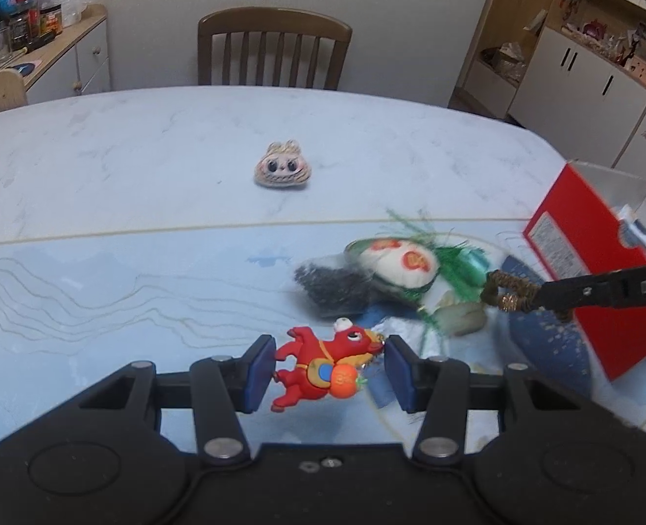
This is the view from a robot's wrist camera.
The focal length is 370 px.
i need the depth for the red dragon keychain at pixel [323, 367]
148 mm
Checking: how far is the pale green stone at pixel [461, 316] from my camera right now?
273 mm
camera to the spot at pixel [519, 210] distance pls
426 mm
Which sits further from the lens, the spot at pixel [272, 58] or the tabletop at pixel [120, 169]?
The spot at pixel [272, 58]
How far from the camera would you say the spot at pixel [316, 423] is?
217 mm
